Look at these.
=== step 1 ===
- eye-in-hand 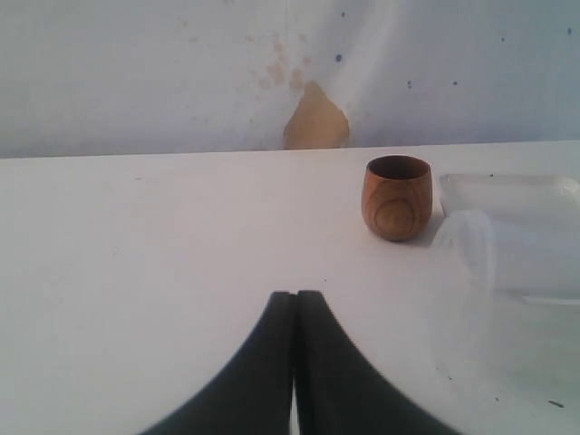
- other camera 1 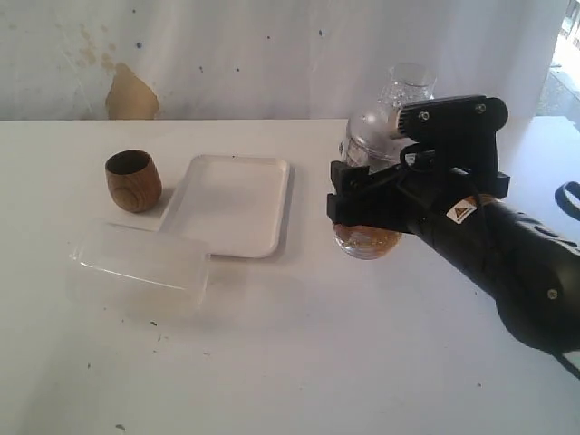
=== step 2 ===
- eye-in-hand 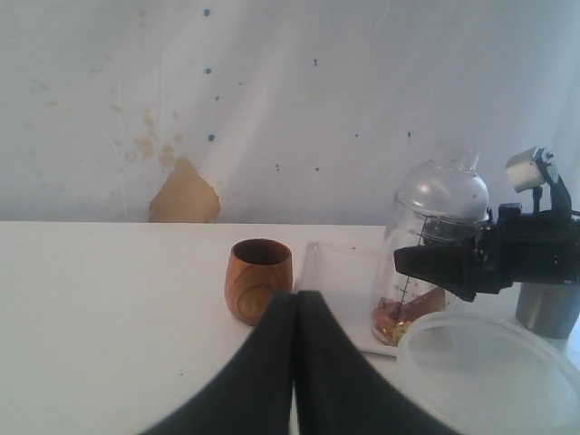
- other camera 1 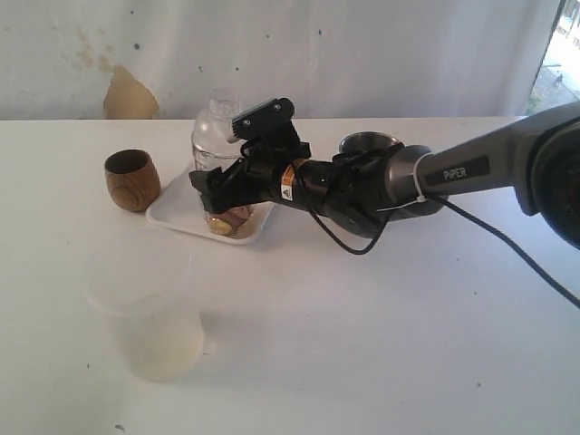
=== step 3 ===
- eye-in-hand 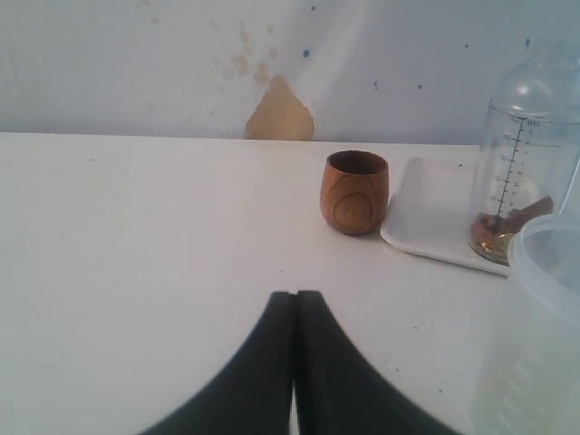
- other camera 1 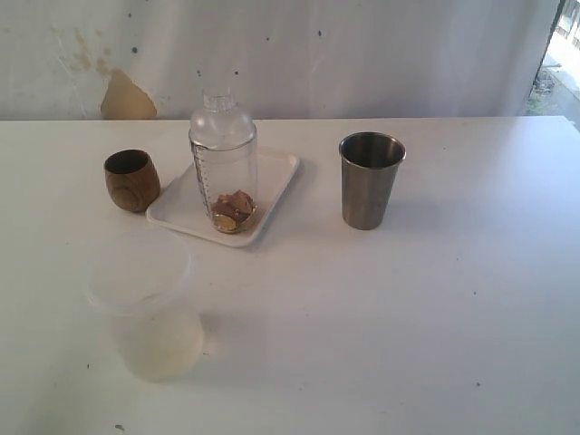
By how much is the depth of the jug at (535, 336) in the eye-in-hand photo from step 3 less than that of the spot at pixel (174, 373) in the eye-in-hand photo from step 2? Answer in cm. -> 14.1 cm
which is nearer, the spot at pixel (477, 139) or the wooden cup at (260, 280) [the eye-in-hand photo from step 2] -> The wooden cup at (260, 280)
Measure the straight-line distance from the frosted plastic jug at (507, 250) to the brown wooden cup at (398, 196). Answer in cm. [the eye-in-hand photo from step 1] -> 10.5 cm
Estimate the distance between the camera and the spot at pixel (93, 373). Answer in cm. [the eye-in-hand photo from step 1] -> 29.2 cm
